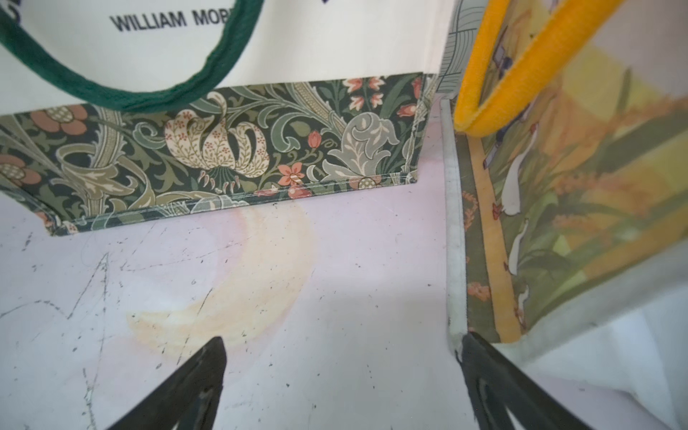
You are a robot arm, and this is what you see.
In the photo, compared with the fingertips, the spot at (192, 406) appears lower.
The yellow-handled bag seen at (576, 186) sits 11 centimetres from the camera.
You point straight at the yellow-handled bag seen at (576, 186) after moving 11 centimetres to the right and 5 centimetres up.
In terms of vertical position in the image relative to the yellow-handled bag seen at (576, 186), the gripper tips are further down.
